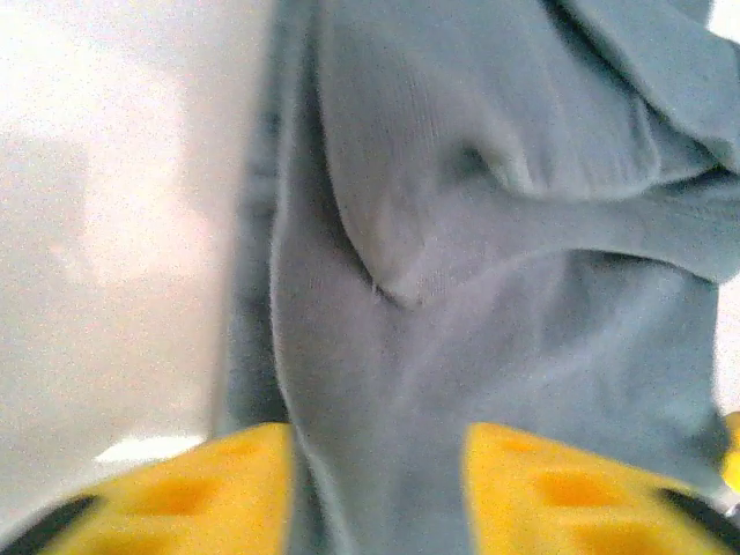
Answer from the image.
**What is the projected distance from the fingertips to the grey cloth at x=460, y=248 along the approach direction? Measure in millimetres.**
I'd say 78mm.

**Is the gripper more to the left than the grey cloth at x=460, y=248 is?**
yep

